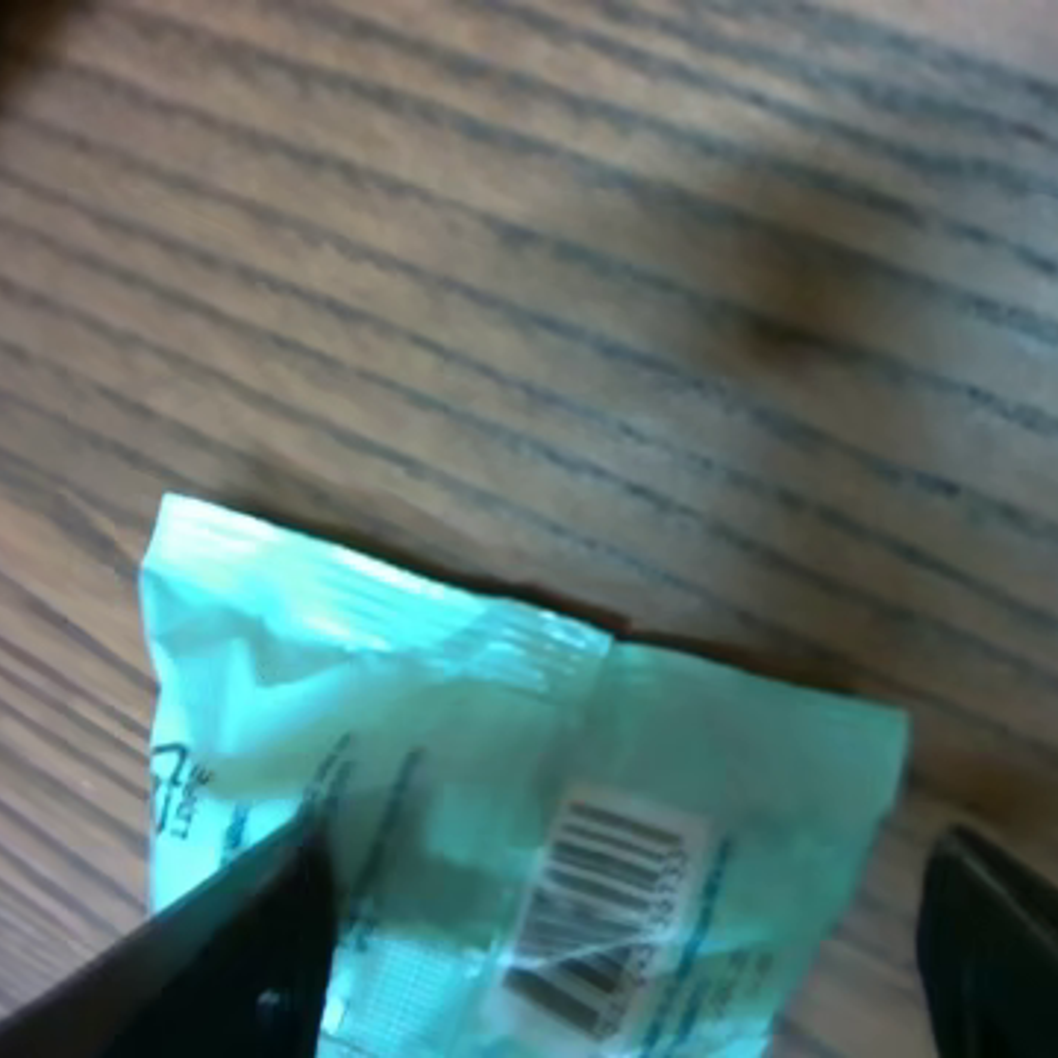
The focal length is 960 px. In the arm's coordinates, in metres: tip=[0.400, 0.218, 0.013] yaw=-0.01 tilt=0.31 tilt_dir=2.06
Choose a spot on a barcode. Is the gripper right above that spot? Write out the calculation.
Barcode: pixel (603, 915)
Where the gripper would land: (622, 869)
Gap right in the image ≈ -0.002 m
Gap up in the image ≈ -0.004 m
Image right, in the arm's axes = (cos(yaw), sin(yaw)) = (cos(-0.01), sin(-0.01)) = (1.000, -0.010)
Image up, in the arm's axes = (-sin(yaw), cos(yaw)) = (0.010, 1.000)
Move = gap right · image right + gap up · image up = -0.002 · (1.000, -0.010) + (-0.004) · (0.010, 1.000) = (-0.002, -0.004) m
Goal = tip + move = (0.400, 0.218) + (-0.002, -0.004) = (0.398, 0.214) m
Distance to move = √((-0.002)² + (-0.004)²) = 0.004 m
Lined up (within 0.02 m)? 0.004 < 0.02, so yes
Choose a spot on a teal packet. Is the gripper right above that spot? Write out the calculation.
Teal packet: pixel (603, 806)
Where the gripper would land: (622, 869)
Gap right in the image ≈ -0.003 m
Gap up in the image ≈ 0.005 m
Image right, in the arm's axes = (cos(yaw), sin(yaw)) = (cos(-0.01), sin(-0.01)) = (1.000, -0.010)
Image up, in the arm's axes = (-sin(yaw), cos(yaw)) = (0.010, 1.000)
Move = gap right · image right + gap up · image up = -0.003 · (1.000, -0.010) + 0.005 · (0.010, 1.000) = (-0.003, 0.005) m
Goal = tip + move = (0.400, 0.218) + (-0.003, 0.005) = (0.397, 0.223) m
Distance to move = √((-0.003)² + 0.005²) = 0.006 m
Lined up (within 0.02 m)? 0.006 < 0.02, so yes
